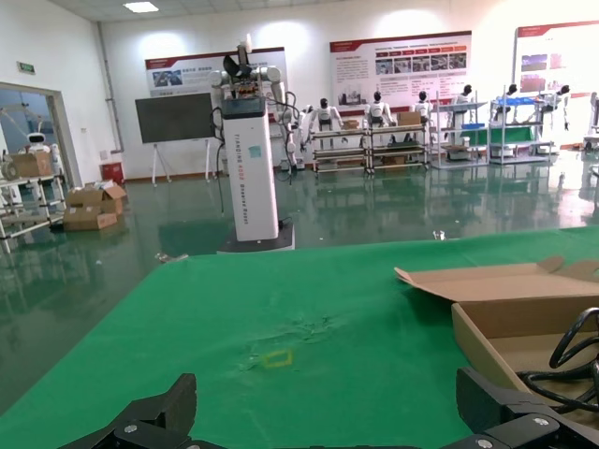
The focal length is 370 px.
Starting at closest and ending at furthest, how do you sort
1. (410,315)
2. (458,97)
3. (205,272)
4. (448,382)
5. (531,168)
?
(448,382) < (410,315) < (205,272) < (531,168) < (458,97)

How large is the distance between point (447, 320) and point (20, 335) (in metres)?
2.65

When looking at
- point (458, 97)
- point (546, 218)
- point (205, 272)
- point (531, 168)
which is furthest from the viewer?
point (458, 97)

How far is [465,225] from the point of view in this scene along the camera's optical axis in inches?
130.08

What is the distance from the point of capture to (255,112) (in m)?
2.66

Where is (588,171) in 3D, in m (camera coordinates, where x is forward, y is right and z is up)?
(4.818, 3.866, 0.678)

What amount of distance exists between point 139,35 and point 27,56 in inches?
75.42

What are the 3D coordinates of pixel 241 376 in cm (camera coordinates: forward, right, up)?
(47.2, -7.2, -19.9)

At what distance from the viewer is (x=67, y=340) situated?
7.067ft

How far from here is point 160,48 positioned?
6.43m

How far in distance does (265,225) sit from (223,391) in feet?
8.09

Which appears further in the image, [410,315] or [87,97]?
[87,97]

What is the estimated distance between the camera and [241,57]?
2.52 m

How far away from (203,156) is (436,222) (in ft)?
15.15

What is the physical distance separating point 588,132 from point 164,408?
787.9 cm

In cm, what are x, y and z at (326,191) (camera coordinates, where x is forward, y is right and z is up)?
(491.7, 39.0, 41.9)

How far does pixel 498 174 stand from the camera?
198.03 inches

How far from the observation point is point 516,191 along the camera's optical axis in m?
4.25

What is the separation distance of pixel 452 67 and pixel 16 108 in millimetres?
6844

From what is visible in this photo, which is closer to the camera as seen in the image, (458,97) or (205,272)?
(205,272)

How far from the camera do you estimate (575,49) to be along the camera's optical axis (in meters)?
5.94

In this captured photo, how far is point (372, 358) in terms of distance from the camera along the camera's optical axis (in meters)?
0.48

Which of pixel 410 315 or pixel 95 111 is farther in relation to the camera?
pixel 95 111
